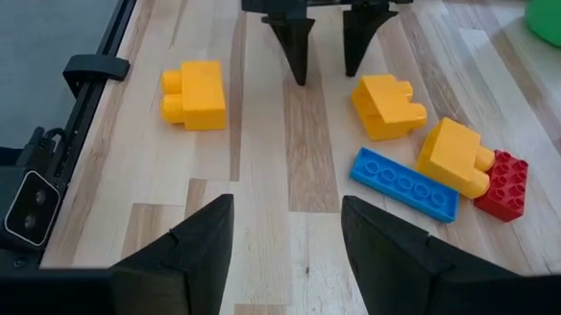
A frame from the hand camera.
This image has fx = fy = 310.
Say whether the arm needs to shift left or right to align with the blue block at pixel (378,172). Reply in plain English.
To grasp the blue block at pixel (378,172), the jaws have to slide right.
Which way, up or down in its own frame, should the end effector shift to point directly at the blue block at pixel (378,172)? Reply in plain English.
To aim directly at the blue block at pixel (378,172), the end effector must shift, in its own frame, down.
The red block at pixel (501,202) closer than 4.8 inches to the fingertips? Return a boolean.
false
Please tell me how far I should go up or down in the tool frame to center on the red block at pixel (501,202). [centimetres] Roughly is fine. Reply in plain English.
For the arm to point straight at the red block at pixel (501,202), its up/down shift in the gripper frame is 8 centimetres down.
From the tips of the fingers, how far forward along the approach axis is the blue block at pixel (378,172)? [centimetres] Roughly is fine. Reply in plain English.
The forward distance from the fingertips along the tool axis to the blue block at pixel (378,172) is 17 centimetres.
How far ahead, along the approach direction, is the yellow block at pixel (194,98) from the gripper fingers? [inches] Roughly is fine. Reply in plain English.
Only counting the approach direction, the yellow block at pixel (194,98) is forward of the fingertip plane by 7 inches.
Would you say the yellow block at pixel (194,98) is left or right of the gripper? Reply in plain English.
In this image, the yellow block at pixel (194,98) sits on the gripper's left.
